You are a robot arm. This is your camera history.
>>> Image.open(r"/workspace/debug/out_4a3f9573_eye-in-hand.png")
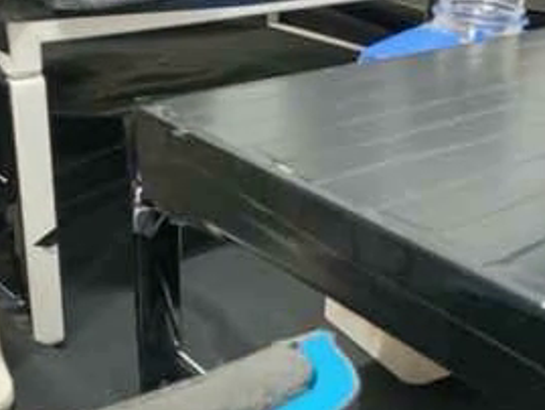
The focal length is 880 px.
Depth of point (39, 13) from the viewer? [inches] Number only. 14.5
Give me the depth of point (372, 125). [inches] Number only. 10.0
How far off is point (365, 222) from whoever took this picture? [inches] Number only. 7.7
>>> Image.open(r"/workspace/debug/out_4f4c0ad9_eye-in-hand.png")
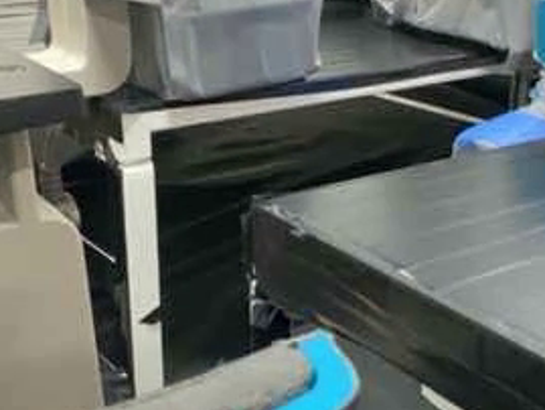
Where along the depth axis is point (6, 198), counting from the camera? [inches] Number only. 13.6
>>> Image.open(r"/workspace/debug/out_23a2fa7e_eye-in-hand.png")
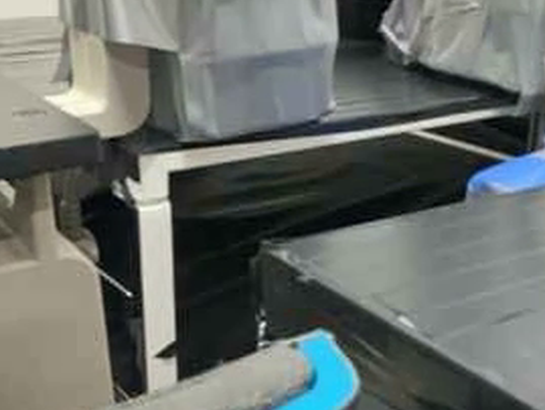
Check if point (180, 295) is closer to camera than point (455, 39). No
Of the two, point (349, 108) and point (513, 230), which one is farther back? point (349, 108)
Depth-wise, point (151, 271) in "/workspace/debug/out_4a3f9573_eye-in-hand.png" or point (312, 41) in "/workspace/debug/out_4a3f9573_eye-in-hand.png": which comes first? point (151, 271) in "/workspace/debug/out_4a3f9573_eye-in-hand.png"
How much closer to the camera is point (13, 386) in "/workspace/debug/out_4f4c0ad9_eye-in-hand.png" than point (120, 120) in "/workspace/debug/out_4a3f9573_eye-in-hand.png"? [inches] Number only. 14.7
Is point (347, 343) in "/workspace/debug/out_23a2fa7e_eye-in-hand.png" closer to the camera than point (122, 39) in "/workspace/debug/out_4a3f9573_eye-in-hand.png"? Yes
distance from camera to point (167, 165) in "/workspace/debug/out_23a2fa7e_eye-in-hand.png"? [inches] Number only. 15.5
